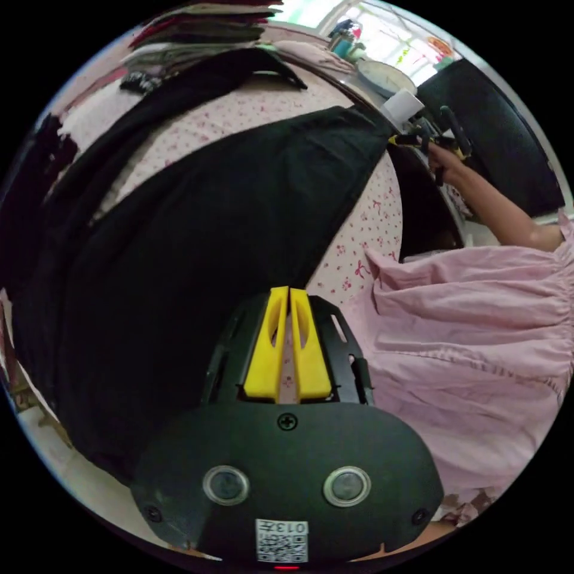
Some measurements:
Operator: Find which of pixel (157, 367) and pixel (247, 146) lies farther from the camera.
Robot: That would be pixel (247, 146).
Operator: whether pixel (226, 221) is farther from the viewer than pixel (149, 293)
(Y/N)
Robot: Y
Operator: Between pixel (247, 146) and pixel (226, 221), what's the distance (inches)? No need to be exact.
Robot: Just about 6 inches.
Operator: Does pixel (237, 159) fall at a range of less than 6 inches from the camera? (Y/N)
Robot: N
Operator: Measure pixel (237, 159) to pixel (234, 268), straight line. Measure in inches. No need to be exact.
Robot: Straight line: 7 inches.
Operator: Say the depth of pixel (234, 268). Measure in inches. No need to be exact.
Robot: Around 8 inches.
